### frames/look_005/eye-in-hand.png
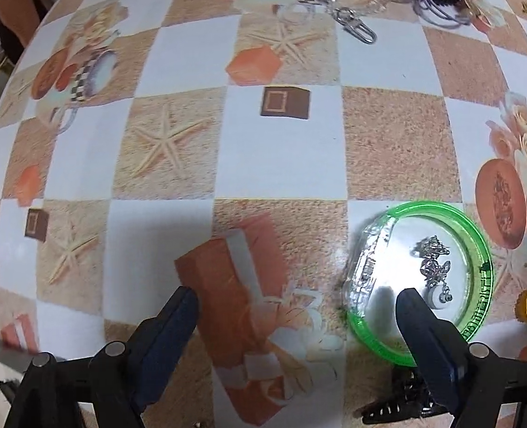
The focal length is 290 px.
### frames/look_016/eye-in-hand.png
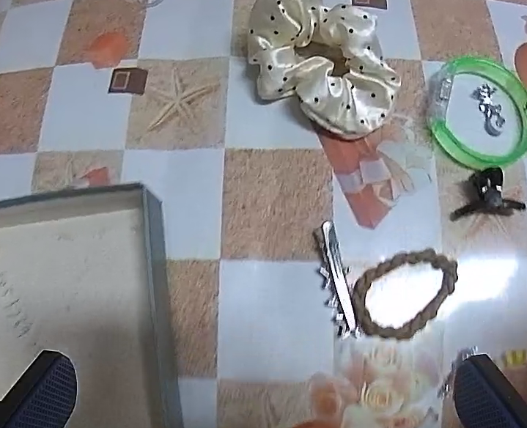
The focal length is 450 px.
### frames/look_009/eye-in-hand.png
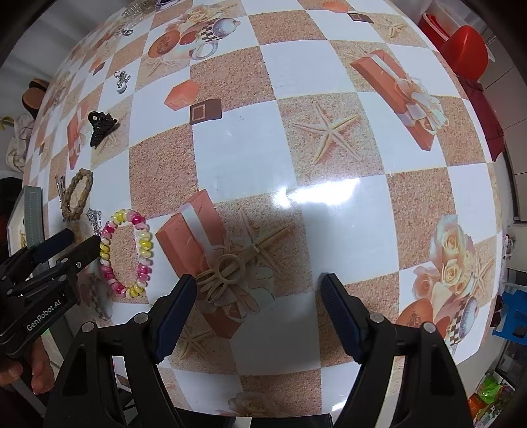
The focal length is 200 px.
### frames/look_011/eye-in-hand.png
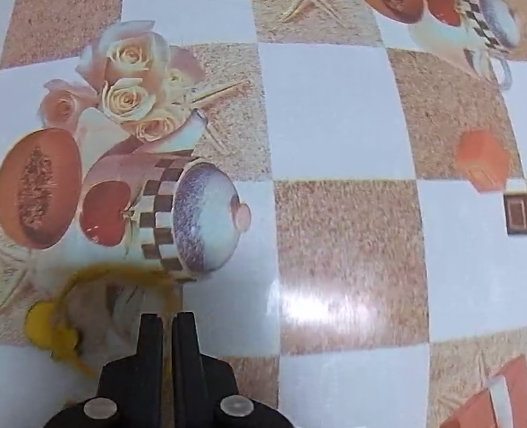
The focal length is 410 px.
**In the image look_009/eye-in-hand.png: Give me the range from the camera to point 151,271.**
13.8 cm.

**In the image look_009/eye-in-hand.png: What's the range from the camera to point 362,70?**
11.2 cm.

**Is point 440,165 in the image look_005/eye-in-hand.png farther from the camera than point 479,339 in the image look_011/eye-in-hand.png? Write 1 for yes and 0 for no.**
0

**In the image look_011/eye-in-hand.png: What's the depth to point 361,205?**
16.3 cm.

